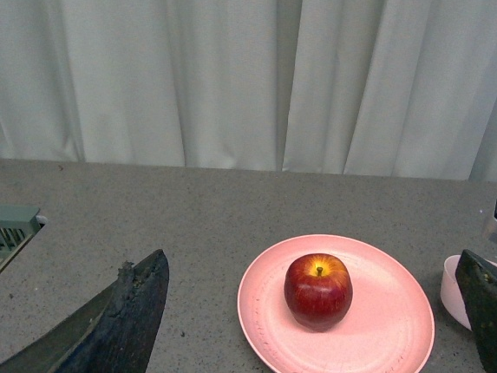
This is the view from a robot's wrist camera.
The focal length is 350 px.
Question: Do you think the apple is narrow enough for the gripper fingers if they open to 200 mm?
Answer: yes

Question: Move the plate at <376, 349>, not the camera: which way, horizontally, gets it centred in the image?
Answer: left

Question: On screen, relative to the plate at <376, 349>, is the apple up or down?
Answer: up

